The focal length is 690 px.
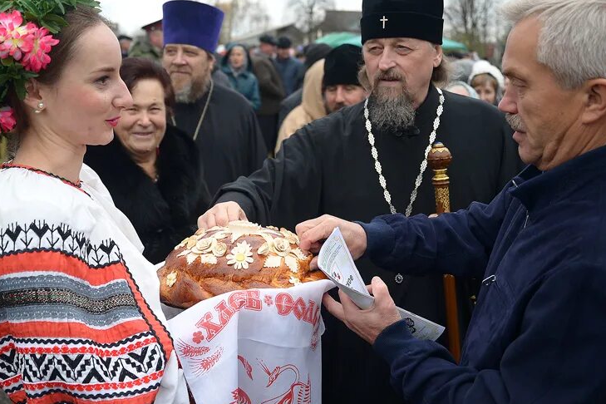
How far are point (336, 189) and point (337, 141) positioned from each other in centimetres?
23

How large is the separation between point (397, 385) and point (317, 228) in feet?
2.12

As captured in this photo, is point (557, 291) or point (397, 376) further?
point (397, 376)

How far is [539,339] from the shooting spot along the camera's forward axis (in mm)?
1549

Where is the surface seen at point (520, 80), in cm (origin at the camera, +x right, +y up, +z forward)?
(56, 31, 175)

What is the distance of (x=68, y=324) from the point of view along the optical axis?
1776 mm

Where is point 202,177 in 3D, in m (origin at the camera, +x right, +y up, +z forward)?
(-0.62, 0.15, 4.28)

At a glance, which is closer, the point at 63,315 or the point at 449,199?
the point at 63,315

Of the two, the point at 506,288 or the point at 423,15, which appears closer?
the point at 506,288

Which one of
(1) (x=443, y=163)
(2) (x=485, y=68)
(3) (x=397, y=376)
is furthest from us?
(2) (x=485, y=68)

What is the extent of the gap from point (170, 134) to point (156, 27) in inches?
226

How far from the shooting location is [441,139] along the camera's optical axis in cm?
323

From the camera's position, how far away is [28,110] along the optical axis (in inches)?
80.4

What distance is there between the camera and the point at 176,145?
4229 millimetres

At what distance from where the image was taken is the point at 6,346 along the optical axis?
1.85 meters

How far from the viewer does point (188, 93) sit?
5.79 metres

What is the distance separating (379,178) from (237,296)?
136 centimetres

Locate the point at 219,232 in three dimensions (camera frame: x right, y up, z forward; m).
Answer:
(-0.27, -0.10, 2.24)

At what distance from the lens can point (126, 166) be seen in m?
3.91

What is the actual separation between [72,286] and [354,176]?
1669 mm

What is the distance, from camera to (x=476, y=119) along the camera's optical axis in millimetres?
3269

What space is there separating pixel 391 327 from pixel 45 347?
36.7 inches

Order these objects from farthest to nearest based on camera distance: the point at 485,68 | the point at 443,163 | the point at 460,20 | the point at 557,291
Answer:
1. the point at 460,20
2. the point at 485,68
3. the point at 443,163
4. the point at 557,291
